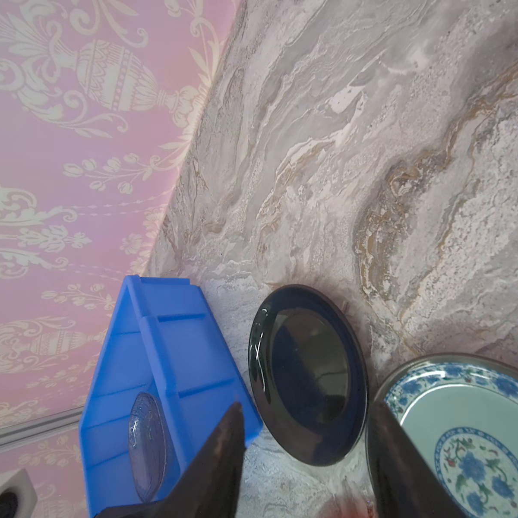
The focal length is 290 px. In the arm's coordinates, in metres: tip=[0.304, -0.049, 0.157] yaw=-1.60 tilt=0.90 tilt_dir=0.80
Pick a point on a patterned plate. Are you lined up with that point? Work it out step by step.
Patterned plate: at (516, 461)
Spot straight below the gripper: (441, 353)
Offset right in the picture ≈ 0.036 m
Offset up in the picture ≈ -0.055 m
Picture right, in the arm's axes = (cos(yaw), sin(yaw)) = (cos(-1.60), sin(-1.60)) = (-0.029, -1.000)
Picture up, in the arm's axes = (-sin(yaw), cos(yaw)) = (1.000, -0.029)
Move = offset right × picture right + offset up × picture up = 0.036 × (-0.029, -1.000) + (-0.055) × (1.000, -0.029) = (-0.056, -0.034) m
Target = tip + move = (0.304, -0.049) + (-0.056, -0.034) = (0.248, -0.083) m
Distance to move = √((-0.056)² + (-0.034)²) = 0.066 m
Lined up (within 0.02 m)? 0.066 ≥ 0.02, so no
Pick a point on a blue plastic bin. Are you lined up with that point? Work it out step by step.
Blue plastic bin: at (165, 355)
Spot straight below the gripper: (441, 353)
Offset right in the picture ≈ -0.250 m
Offset up in the picture ≈ -0.029 m
Picture right, in the arm's axes = (cos(yaw), sin(yaw)) = (cos(-1.60), sin(-1.60)) = (-0.029, -1.000)
Picture up, in the arm's axes = (-sin(yaw), cos(yaw)) = (1.000, -0.029)
Move = offset right × picture right + offset up × picture up = -0.250 × (-0.029, -1.000) + (-0.029) × (1.000, -0.029) = (-0.022, 0.251) m
Target = tip + move = (0.304, -0.049) + (-0.022, 0.251) = (0.282, 0.202) m
Distance to move = √((-0.022)² + 0.251²) = 0.252 m
Lined up (within 0.02 m)? 0.252 ≥ 0.02, so no
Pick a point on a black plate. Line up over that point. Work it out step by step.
Black plate: at (307, 367)
Spot straight below the gripper: (441, 353)
Offset right in the picture ≈ -0.128 m
Offset up in the picture ≈ -0.034 m
Picture right, in the arm's axes = (cos(yaw), sin(yaw)) = (cos(-1.60), sin(-1.60)) = (-0.029, -1.000)
Picture up, in the arm's axes = (-sin(yaw), cos(yaw)) = (1.000, -0.029)
Move = offset right × picture right + offset up × picture up = -0.128 × (-0.029, -1.000) + (-0.034) × (1.000, -0.029) = (-0.030, 0.129) m
Target = tip + move = (0.304, -0.049) + (-0.030, 0.129) = (0.274, 0.080) m
Distance to move = √((-0.030)² + 0.129²) = 0.132 m
Lined up already (within 0.02 m)? 0.132 ≥ 0.02, so no
